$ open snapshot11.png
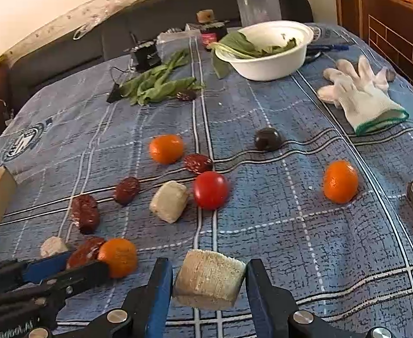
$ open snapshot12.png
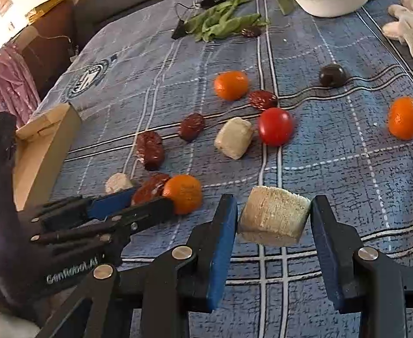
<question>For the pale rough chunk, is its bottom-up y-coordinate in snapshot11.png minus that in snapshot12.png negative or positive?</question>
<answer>Negative</answer>
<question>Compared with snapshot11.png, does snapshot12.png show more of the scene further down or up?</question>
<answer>Down</answer>
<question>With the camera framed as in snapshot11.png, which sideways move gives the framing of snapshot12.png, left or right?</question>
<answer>Left</answer>
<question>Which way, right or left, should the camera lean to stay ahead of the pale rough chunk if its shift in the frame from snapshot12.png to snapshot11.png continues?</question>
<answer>Left</answer>
